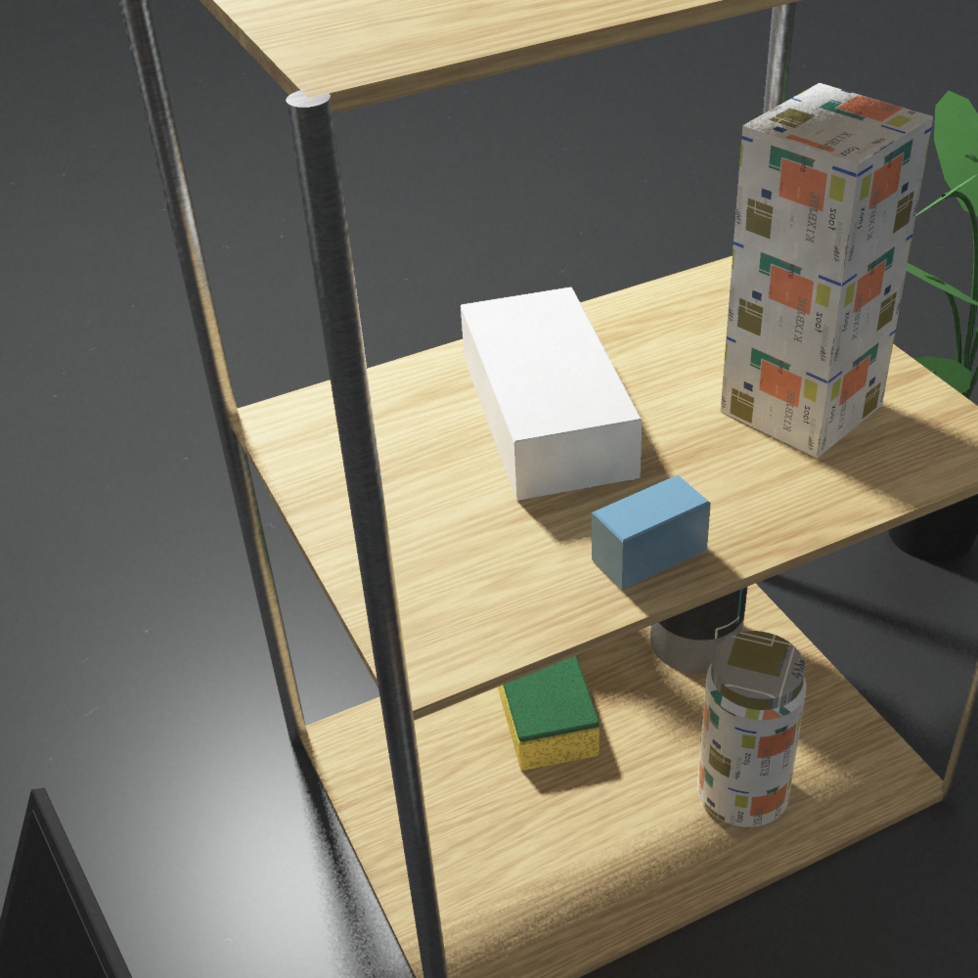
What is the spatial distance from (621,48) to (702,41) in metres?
0.13

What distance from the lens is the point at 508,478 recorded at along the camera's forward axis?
0.78 m

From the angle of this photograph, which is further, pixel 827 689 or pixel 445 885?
pixel 827 689

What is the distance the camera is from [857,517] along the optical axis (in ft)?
2.40

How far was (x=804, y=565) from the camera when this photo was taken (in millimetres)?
1169

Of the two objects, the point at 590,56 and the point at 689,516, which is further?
the point at 590,56

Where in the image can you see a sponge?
(551,716)

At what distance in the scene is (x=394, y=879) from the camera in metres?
0.93

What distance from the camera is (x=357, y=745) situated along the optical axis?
1.03m

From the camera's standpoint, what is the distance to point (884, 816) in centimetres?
95.3

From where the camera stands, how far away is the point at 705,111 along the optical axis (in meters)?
1.91

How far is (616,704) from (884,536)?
0.33 metres

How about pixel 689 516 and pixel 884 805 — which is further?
pixel 884 805

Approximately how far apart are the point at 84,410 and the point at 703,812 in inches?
32.06

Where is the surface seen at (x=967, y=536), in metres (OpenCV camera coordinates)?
(0.421, 0.042, 1.144)

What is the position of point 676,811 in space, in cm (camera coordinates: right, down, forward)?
(13.9, 23.9, 96.6)

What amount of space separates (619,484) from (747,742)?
0.769 ft

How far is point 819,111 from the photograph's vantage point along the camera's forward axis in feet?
2.30
